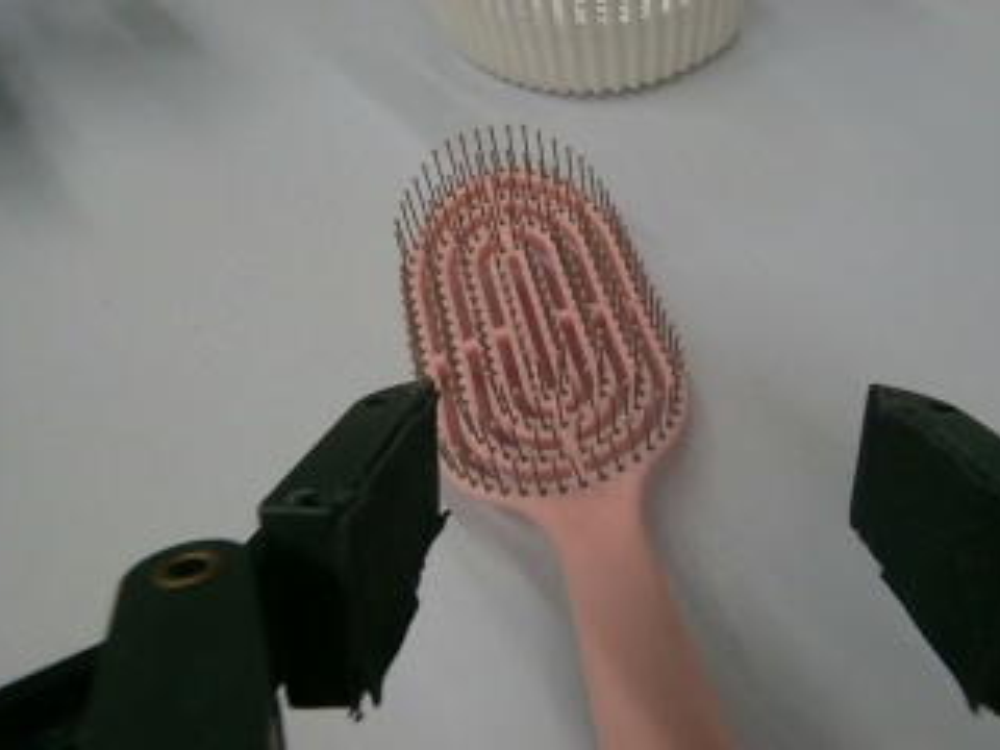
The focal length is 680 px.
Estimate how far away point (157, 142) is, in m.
0.289
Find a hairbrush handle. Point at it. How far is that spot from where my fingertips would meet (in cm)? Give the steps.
Where the fingertips would meet: pixel (633, 414), depth ≈ 11.2 cm
Hairbrush handle: pixel (657, 710), depth ≈ 13.5 cm
Forward = object depth - fingertip depth = 13.5 - 11.2 = 2.3 cm
Right of the fingertips ≈ 0.7 cm
Down from the fingertips ≈ 6.0 cm
Distance = √(forward² + right² + down²) = √(2.3² + 0.7² + 6.0²) = 6.5 cm
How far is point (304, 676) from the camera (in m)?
0.071
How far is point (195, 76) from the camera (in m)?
0.315
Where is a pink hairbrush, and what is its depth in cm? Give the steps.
Location: (545, 351)
Edges: (453, 482), (687, 414)
Span in pixels = √((687 - 453)² + (482 - 414)²) = 244 px
Actual span ≈ 6.4 cm
Depth = focal length × actual span / span in pixels = 680 × 6.4 / 244 = 17.8 cm
